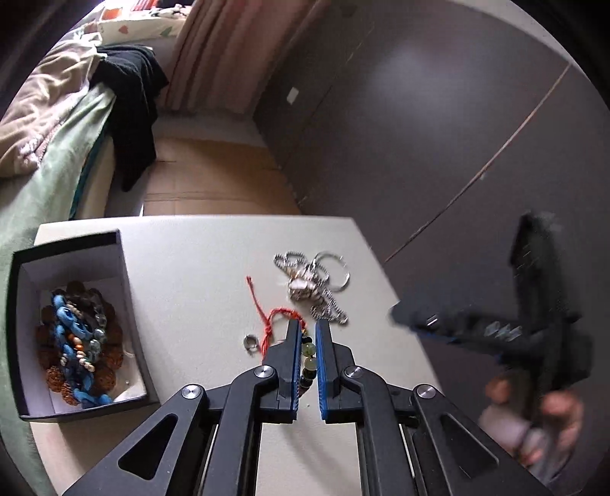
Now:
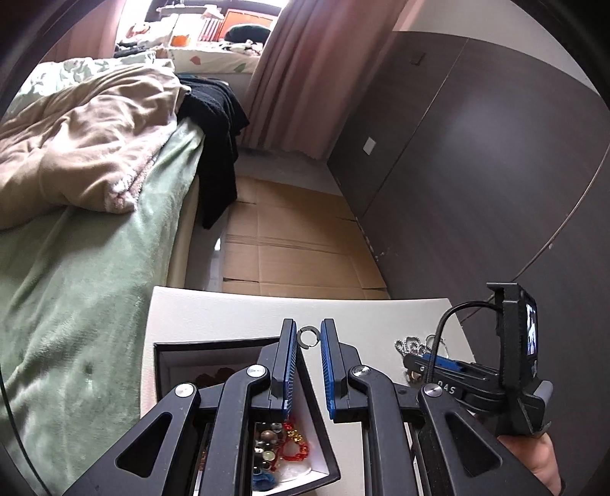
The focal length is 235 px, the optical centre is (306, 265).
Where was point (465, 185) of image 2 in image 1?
[387, 122]
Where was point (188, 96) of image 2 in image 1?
[102, 62]
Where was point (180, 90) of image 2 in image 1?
[94, 57]
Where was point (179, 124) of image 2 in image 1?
[91, 89]
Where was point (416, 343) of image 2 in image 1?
[301, 260]
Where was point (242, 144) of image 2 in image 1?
[165, 106]
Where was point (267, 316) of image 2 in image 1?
[126, 234]
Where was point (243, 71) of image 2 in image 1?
[169, 35]
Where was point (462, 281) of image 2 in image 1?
[388, 217]
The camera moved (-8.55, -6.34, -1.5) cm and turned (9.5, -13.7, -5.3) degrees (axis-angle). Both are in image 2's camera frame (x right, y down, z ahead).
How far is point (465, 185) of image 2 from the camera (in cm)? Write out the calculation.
Match in image 1: (387, 122)
Lens distortion: too large to triangulate
Depth by eye ≈ 63.9 cm
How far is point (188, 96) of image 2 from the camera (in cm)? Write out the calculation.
Match in image 1: (102, 62)
Lens distortion: too large to triangulate
Depth by eye ≈ 44.7 cm
